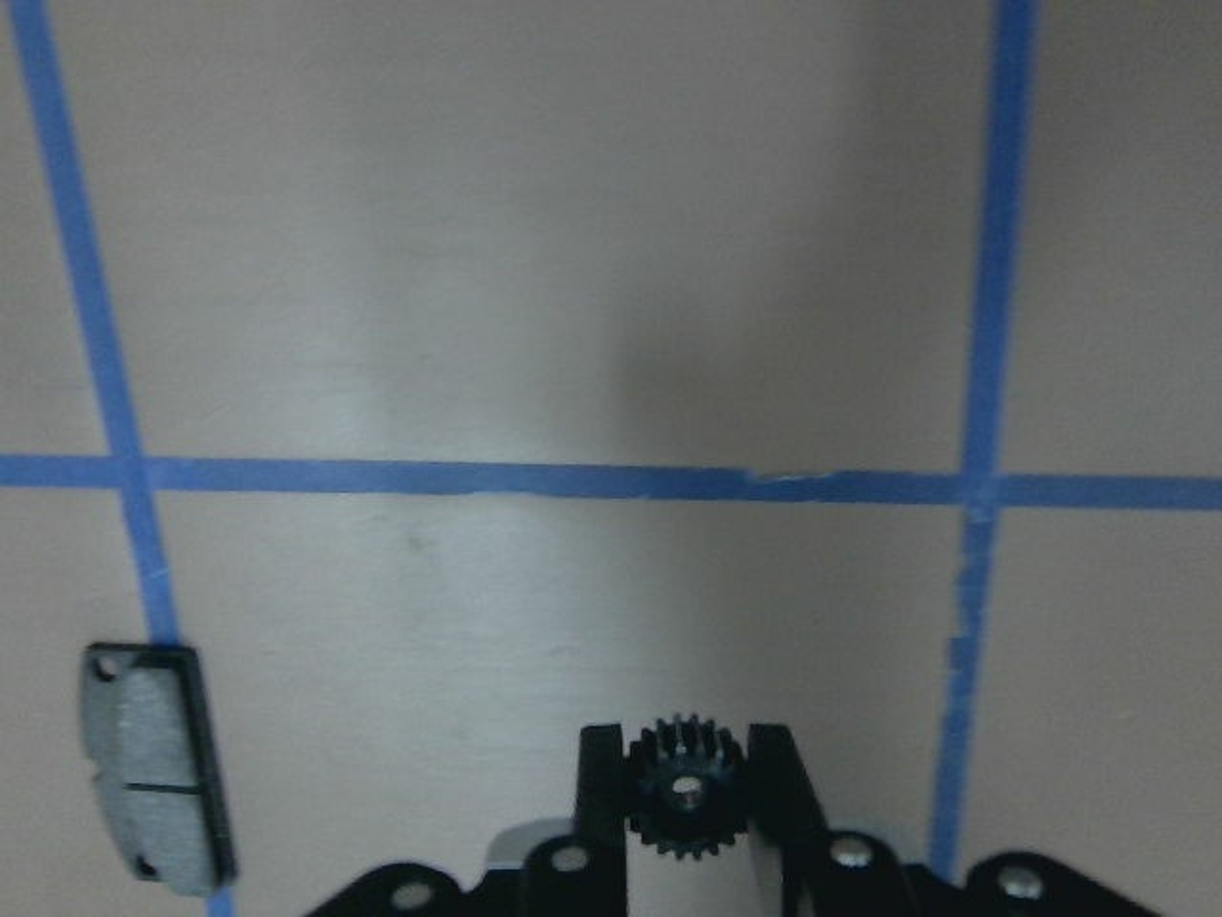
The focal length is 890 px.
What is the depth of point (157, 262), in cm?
22.8
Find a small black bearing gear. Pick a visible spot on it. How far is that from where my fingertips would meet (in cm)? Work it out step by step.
Where the fingertips would meet: pixel (684, 779), depth ≈ 16.0 cm
Small black bearing gear: pixel (684, 765), depth ≈ 14.2 cm
Forward = object depth - fingertip depth = 14.2 - 16.0 = -1.8 cm
Right of the fingertips ≈ -0.1 cm
Down from the fingertips ≈ -0.9 cm
Total distance = √(forward² + right² + down²) = √((-1.8)² + (-0.1)² + (-0.9)²) = 2.0 cm
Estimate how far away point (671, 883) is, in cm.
10.8
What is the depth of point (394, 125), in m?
0.216
